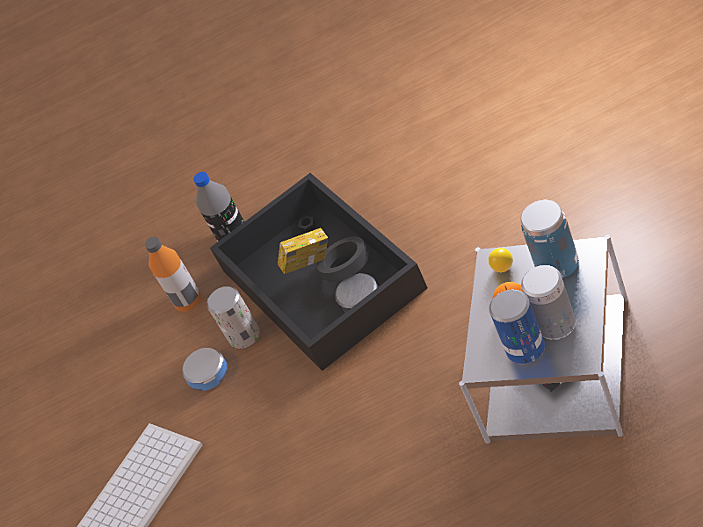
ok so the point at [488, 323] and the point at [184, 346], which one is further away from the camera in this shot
point at [184, 346]

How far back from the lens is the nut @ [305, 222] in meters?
3.06

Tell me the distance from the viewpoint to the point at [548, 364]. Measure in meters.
2.42

